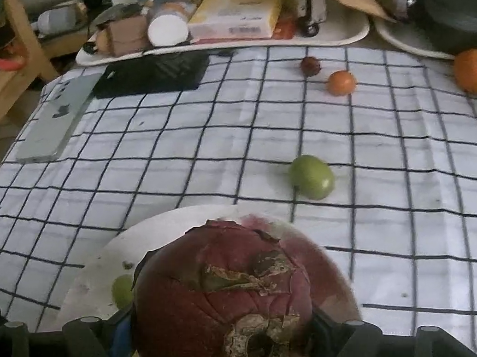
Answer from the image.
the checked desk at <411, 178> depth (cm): 24.7
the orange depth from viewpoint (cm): 25.5
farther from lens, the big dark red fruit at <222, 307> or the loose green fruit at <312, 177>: loose green fruit
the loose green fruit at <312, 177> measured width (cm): 3.7
